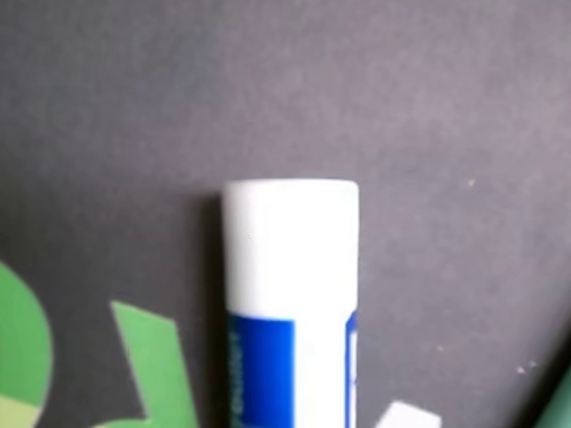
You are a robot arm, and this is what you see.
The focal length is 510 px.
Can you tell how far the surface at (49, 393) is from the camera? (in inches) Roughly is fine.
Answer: Maybe 3 inches.
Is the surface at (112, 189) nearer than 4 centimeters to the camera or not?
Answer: Nope
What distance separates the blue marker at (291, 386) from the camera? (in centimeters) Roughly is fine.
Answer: Its depth is about 6 centimeters.
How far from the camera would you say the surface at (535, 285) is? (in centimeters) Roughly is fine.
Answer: Depth: 8 centimeters.
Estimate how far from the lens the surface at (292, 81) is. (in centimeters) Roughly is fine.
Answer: It's roughly 8 centimeters from the lens.
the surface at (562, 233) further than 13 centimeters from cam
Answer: Nope
